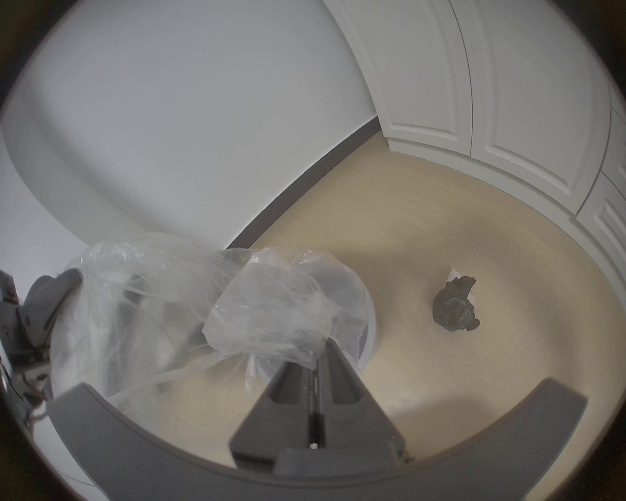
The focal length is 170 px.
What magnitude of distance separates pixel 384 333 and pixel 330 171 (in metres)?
0.801

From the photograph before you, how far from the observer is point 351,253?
1.800 ft

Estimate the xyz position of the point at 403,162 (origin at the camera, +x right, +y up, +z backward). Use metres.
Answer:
(0.401, 0.389, -0.638)

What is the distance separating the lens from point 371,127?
809 mm

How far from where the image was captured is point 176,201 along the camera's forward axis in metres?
0.560

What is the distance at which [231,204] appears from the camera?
27.56 inches

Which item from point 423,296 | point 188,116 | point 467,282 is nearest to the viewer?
point 467,282

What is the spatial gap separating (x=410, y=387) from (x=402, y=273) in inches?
11.52

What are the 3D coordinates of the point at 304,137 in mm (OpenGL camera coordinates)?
(-40, 526, -691)

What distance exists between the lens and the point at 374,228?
554mm

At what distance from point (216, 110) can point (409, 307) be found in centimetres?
90.4

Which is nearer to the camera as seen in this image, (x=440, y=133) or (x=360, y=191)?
(x=440, y=133)

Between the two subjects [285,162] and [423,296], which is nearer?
[423,296]

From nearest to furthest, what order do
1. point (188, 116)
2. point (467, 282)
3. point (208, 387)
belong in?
point (467, 282) → point (188, 116) → point (208, 387)

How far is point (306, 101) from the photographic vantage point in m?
0.593

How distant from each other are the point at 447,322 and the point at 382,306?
8.09 inches

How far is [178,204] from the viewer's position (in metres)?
0.570

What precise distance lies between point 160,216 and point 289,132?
0.662 metres

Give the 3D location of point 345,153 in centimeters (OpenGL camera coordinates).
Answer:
(18.1, 53.3, -83.9)

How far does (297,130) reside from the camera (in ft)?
2.154

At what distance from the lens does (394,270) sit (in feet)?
1.482

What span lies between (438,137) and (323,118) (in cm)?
51.1

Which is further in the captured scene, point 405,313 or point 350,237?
point 350,237
